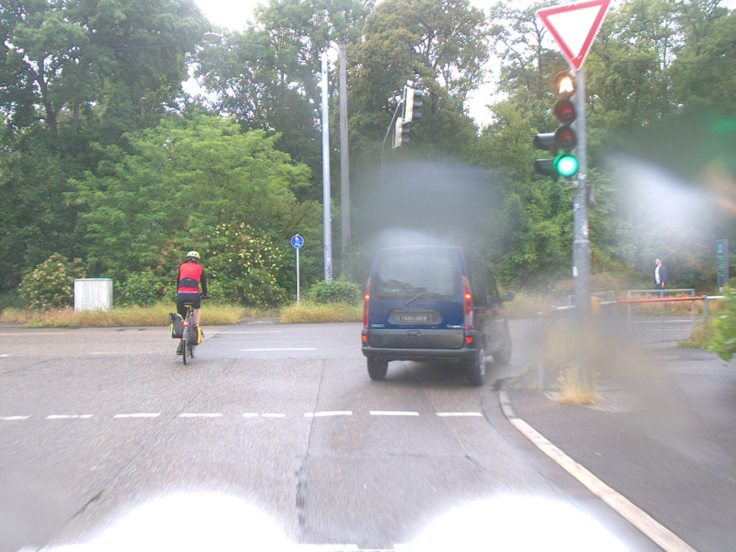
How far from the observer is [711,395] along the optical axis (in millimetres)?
8270

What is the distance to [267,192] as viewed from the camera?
30.8 m

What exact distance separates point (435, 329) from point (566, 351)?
4459 millimetres

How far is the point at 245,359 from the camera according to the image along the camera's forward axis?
42.5 feet

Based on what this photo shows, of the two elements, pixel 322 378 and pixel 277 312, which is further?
pixel 277 312

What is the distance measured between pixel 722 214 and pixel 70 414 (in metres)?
32.0

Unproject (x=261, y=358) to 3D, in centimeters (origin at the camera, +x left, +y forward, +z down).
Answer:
(183, 1295, 136)

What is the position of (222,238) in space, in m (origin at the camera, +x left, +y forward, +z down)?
(5.63, 28.99, -1.38)

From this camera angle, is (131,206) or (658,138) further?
(658,138)

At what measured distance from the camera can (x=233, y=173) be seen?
29438 millimetres

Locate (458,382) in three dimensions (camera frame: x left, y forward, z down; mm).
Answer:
(-1217, 10198, 1368)

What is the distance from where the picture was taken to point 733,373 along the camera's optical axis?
9580 millimetres

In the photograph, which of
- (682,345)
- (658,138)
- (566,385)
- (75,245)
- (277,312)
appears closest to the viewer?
(566,385)

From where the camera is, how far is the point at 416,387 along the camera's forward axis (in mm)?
9806

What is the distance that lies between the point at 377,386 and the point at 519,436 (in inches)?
121

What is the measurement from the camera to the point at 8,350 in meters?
15.0

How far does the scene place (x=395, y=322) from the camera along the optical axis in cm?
985

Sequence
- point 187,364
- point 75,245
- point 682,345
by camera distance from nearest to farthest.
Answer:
point 187,364
point 682,345
point 75,245

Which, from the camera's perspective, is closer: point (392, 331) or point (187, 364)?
point (392, 331)

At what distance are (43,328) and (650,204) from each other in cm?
2446

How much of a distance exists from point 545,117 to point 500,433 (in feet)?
164

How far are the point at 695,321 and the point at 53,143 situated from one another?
28.6 metres

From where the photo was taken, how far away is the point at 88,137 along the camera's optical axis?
34.1 metres
